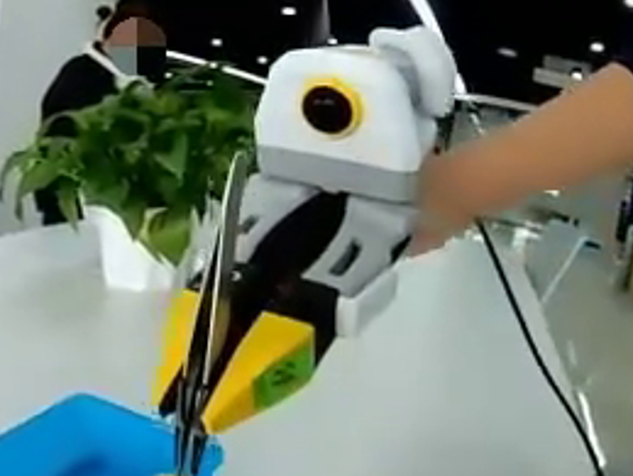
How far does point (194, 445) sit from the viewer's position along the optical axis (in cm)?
15.9

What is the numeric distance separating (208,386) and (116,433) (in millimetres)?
183

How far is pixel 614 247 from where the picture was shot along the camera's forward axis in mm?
5677

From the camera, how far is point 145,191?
2.101 ft

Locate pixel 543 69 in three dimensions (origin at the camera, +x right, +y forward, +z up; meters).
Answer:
(2.567, 5.297, 2.042)

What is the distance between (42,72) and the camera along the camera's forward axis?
2935 mm

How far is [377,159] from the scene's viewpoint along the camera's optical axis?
219mm

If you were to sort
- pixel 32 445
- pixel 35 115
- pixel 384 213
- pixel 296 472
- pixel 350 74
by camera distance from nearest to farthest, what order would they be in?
pixel 350 74
pixel 384 213
pixel 32 445
pixel 296 472
pixel 35 115

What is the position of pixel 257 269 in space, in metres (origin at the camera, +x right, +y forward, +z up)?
(-0.024, 0.209, -0.013)

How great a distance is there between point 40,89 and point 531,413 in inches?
132.57

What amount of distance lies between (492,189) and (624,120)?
0.118 m

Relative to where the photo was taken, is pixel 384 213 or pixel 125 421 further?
pixel 125 421

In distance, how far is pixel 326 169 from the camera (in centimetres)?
23.2

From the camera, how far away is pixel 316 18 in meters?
1.902

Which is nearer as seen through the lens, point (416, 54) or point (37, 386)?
point (416, 54)

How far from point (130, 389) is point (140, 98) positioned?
17.61 inches

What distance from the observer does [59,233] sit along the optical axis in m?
1.141
